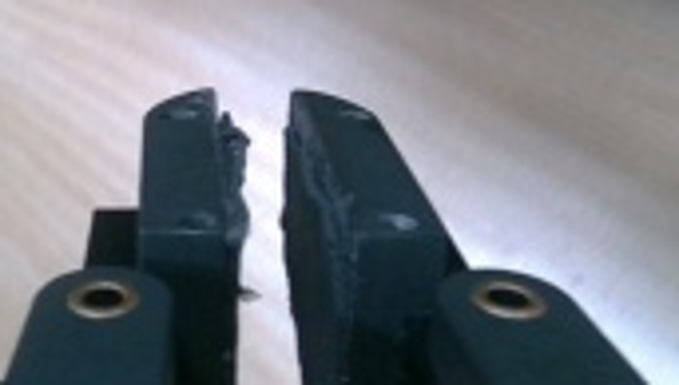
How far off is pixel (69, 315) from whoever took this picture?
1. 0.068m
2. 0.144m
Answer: 1. 0.068m
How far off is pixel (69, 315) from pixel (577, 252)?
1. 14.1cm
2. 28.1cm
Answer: 1. 14.1cm
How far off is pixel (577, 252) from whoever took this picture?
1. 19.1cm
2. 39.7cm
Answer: 1. 19.1cm
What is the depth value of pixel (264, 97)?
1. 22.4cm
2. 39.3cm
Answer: 1. 22.4cm
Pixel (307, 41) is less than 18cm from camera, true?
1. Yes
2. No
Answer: 2. No
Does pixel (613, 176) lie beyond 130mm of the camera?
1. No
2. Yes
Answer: 2. Yes
